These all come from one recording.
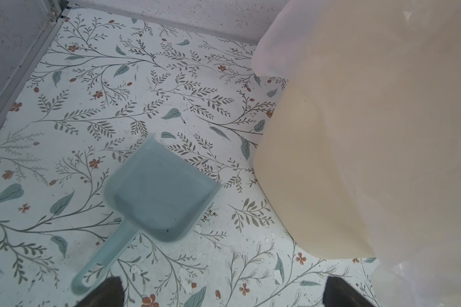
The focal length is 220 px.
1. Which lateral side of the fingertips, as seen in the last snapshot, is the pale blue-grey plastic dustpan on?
Left.
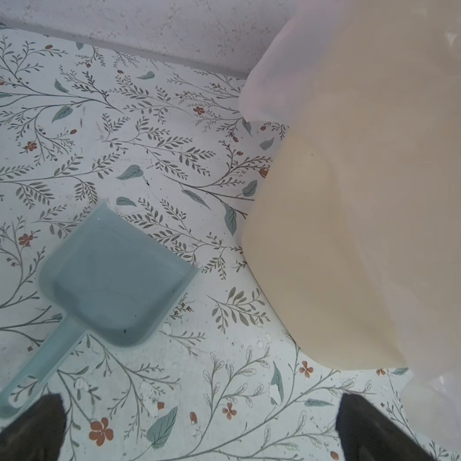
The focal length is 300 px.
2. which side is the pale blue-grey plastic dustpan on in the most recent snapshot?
Left.
